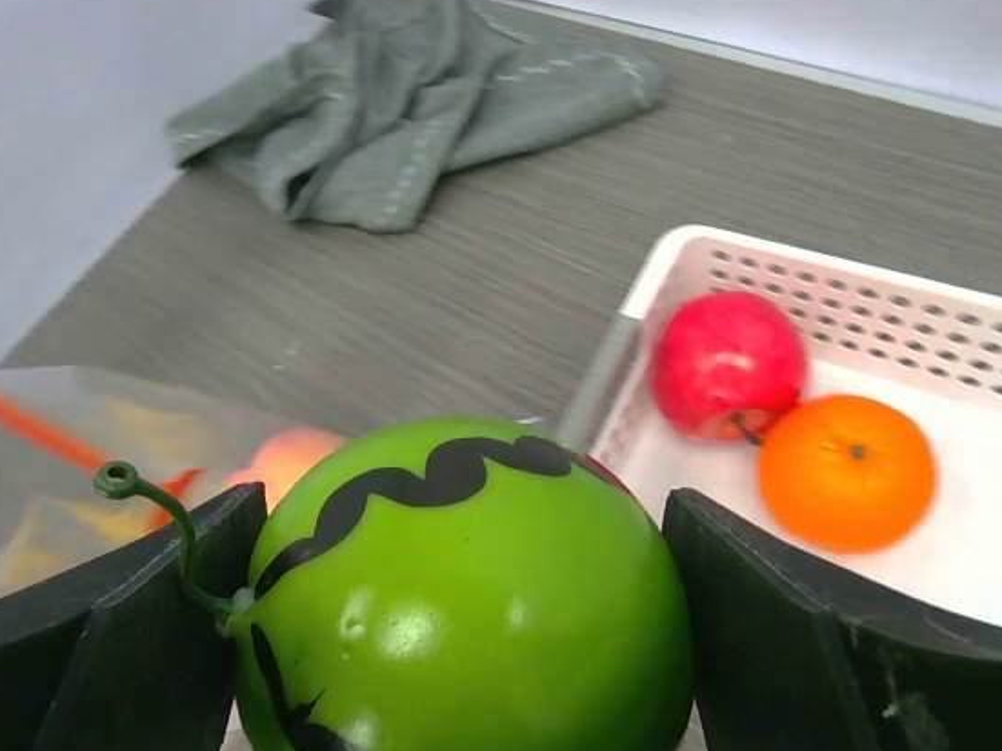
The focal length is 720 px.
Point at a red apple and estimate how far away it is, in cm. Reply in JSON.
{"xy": [728, 355], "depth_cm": 34.7}
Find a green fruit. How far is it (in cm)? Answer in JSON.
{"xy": [460, 635], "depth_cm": 9.2}
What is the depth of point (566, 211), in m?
0.512
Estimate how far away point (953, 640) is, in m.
0.070
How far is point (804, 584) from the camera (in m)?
0.092
